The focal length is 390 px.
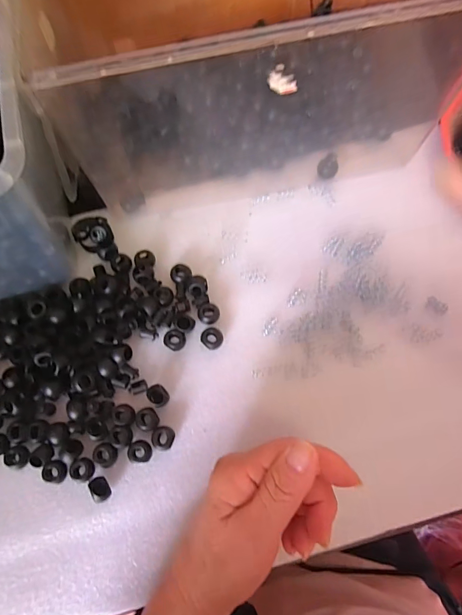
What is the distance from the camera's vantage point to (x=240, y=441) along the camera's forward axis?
0.284 meters

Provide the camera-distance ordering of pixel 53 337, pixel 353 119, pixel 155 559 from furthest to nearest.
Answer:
1. pixel 353 119
2. pixel 53 337
3. pixel 155 559

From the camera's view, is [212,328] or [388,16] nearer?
[388,16]

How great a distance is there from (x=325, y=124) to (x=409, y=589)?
1.530 ft

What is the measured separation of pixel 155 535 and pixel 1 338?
0.195 m

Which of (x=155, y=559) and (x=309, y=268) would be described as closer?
(x=155, y=559)

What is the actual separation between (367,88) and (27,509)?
1.530 feet

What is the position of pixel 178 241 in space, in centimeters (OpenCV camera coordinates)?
(-4.6, -5.8, 34.4)

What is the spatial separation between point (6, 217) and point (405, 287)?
0.292 meters

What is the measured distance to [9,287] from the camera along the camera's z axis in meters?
0.296

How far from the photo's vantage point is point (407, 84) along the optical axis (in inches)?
14.97

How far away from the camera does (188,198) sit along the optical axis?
1.190ft

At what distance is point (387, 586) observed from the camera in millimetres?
378

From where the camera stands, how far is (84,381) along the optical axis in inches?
11.06

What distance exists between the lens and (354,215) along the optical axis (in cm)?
34.7

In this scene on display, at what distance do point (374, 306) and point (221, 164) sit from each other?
7.39 inches

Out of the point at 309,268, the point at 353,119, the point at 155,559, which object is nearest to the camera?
the point at 155,559

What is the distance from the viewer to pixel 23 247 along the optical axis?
261 mm

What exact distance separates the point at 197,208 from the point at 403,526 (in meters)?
0.301

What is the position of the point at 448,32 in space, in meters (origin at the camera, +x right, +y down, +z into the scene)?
(0.195, -0.247, 0.380)

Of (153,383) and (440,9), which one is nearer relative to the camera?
(440,9)

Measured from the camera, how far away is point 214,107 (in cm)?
37.7

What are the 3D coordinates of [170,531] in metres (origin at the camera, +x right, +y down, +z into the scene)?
(-0.043, 0.160, 0.260)
